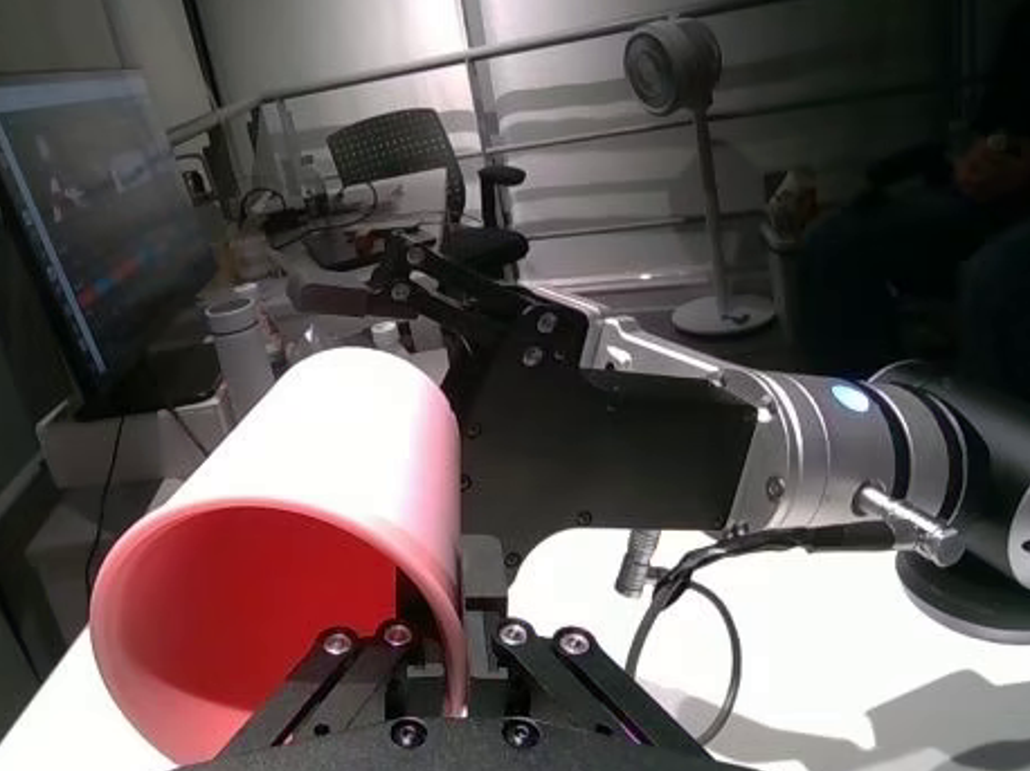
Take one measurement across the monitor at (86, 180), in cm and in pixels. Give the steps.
Actual size ≈ 34.7 cm
Opposite edges: (41, 75), (153, 333)
Size in pixels = √((153 − 41)² + (333 − 75)²) = 281 px
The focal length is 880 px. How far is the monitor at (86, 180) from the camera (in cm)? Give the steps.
Distance = focal length × actual size ÷ size in pixels = 880 × 34.7 ÷ 281 = 108.7 cm
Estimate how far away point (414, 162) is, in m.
2.814
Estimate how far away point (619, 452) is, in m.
0.265
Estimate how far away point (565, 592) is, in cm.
53.8
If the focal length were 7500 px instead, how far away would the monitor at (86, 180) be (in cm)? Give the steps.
Distance = focal length × actual size ÷ size in pixels = 7500 × 34.7 ÷ 281 = 926.2 cm
